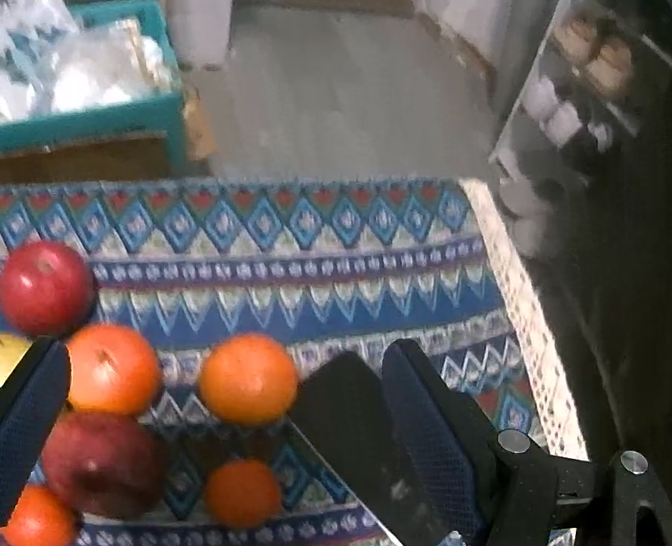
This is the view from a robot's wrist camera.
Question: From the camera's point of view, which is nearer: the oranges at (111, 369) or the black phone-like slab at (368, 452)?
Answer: It's the oranges.

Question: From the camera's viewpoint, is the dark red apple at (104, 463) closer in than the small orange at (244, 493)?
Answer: Yes.

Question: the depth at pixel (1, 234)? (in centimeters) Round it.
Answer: 32 cm, roughly.

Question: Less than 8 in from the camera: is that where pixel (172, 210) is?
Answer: No.

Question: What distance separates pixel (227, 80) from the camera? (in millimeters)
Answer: Maybe 1137 mm.

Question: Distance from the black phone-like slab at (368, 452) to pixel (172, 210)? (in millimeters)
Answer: 246 mm or so.

